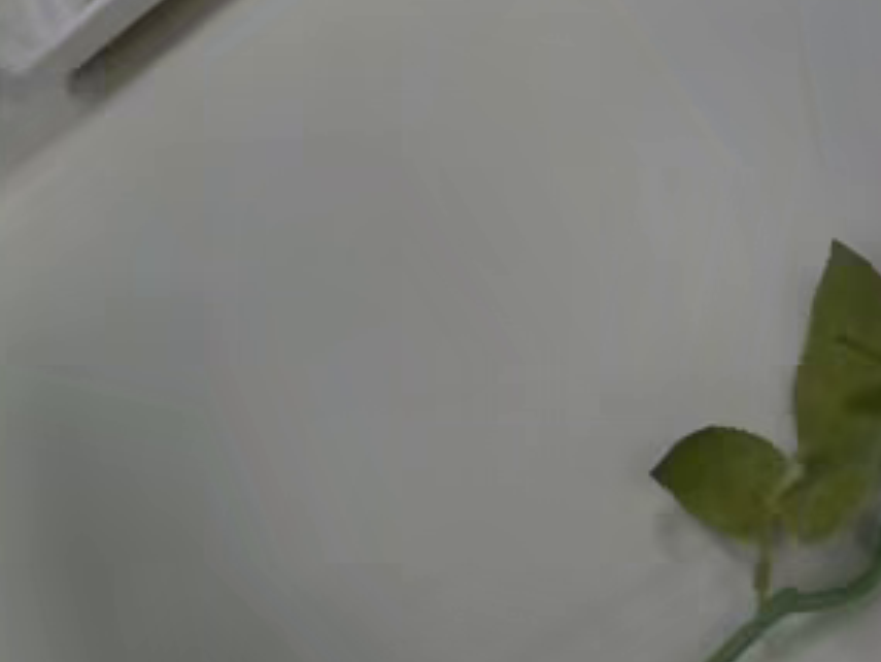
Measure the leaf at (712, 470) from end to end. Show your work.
Physical size ≈ 3.6 cm
Edge pixels: (671, 450), (776, 502)
Size in pixels = sqrt((776 - 671)^2 + (502 - 450)^2) = 117 px
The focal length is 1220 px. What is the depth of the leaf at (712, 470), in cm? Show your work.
Distance = focal length * physical size / size in pixels = 1220 * 3.6 / 117 = 37.5 cm
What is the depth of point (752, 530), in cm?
36.0
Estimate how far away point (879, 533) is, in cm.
35.4
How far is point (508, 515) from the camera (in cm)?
42.1
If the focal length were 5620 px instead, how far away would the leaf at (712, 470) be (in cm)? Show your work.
Distance = focal length * physical size / size in pixels = 5620 * 3.6 / 117 = 172.9 cm
